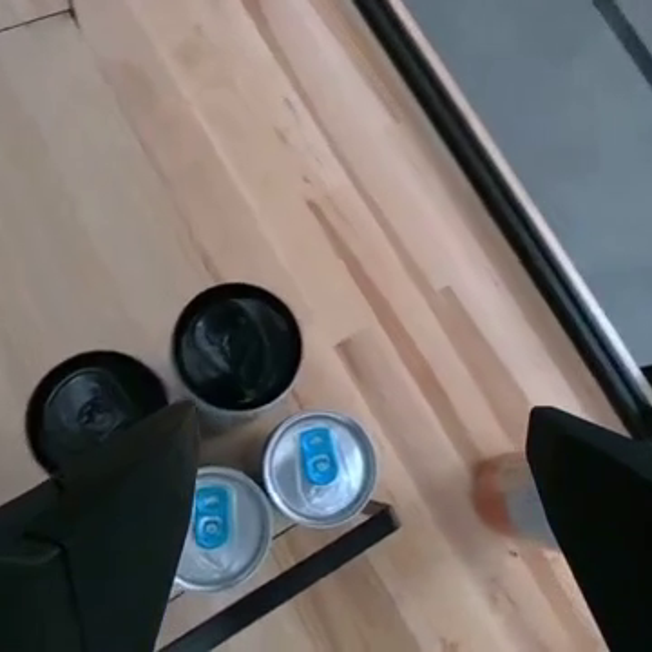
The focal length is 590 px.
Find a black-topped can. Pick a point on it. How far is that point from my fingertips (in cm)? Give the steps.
Where the fingertips would meet: at (379, 425), depth ≈ 10.9 cm
Black-topped can: at (236, 341), depth ≈ 24.7 cm
Forward = object depth - fingertip depth = 24.7 - 10.9 = 13.8 cm
Right of the fingertips ≈ -4.7 cm
Down from the fingertips ≈ -1.2 cm
Total distance = √(forward² + right² + down²) = √(13.8² + (-4.7)² + (-1.2)²) = 14.6 cm
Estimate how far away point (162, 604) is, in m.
0.087
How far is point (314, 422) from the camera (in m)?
0.266
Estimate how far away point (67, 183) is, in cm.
40.2
